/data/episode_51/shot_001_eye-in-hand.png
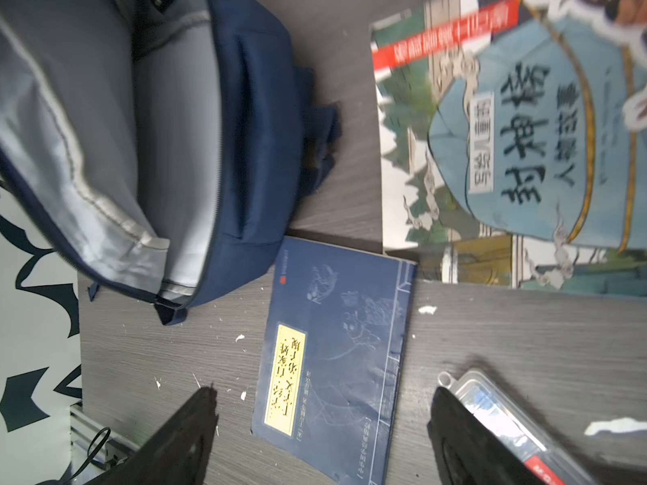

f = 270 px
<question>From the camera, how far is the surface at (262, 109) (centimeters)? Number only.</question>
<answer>20</answer>
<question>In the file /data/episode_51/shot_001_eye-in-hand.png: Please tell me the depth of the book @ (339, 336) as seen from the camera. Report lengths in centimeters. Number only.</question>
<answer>24</answer>
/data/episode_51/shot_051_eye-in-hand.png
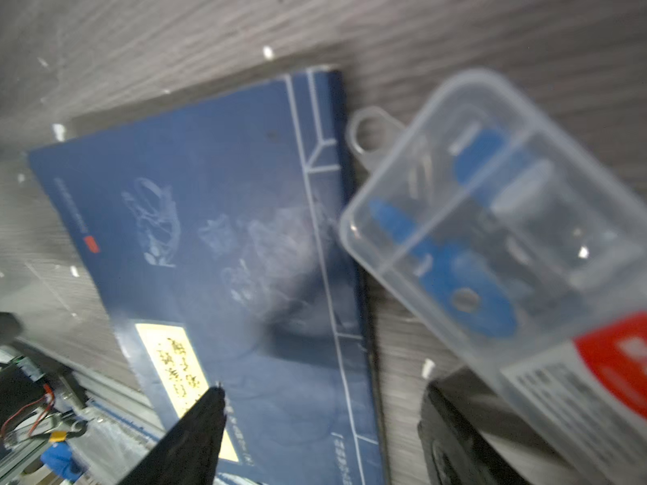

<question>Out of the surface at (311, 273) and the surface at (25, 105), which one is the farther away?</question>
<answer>surface at (25, 105)</answer>
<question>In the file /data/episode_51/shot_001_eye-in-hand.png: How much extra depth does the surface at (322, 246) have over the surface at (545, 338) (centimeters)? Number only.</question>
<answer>8</answer>
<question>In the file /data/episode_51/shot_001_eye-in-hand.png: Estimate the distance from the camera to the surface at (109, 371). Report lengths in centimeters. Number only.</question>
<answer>51</answer>
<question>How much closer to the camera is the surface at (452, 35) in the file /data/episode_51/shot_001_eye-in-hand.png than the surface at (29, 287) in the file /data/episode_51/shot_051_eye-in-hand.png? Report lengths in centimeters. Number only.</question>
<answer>9</answer>
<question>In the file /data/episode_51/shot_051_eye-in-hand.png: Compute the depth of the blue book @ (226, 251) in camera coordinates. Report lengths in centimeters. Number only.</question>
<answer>9</answer>
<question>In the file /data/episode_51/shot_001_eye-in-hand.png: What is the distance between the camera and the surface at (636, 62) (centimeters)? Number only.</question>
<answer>13</answer>
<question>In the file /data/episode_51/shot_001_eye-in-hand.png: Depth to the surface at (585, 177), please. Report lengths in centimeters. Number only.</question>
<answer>15</answer>
